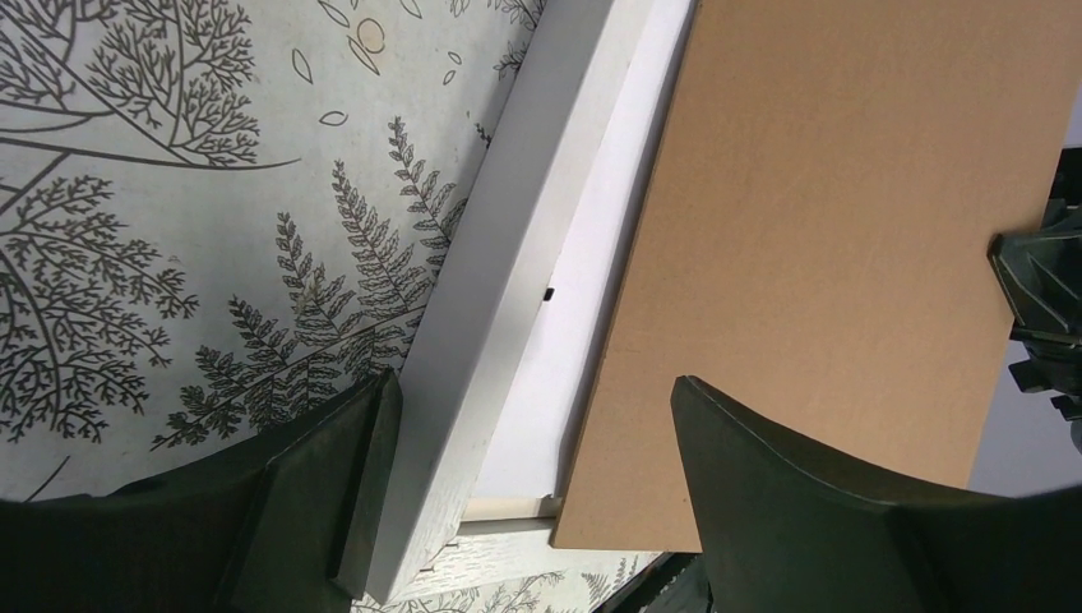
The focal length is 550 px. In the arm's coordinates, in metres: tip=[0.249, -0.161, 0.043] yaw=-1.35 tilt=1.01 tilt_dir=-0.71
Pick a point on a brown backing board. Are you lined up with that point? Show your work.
Brown backing board: at (865, 127)
Going straight down, the gripper lands at: (514, 373)
Offset right in the picture ≈ 0.198 m
Offset up in the picture ≈ 0.064 m
Picture right, in the arm's axes = (cos(yaw), sin(yaw)) = (cos(-1.35), sin(-1.35)) = (0.219, -0.976)
Picture up, in the arm's axes = (-sin(yaw), cos(yaw)) = (0.976, 0.219)
Move = offset right × picture right + offset up × picture up = 0.198 × (0.219, -0.976) + 0.064 × (0.976, 0.219) = (0.106, -0.179) m
New position = tip + move = (0.249, -0.161) + (0.106, -0.179) = (0.355, -0.340) m
Length of the move = √(0.106² + (-0.179)²) = 0.208 m
Lined up (within 0.02 m)? 0.208 ≥ 0.02, so no
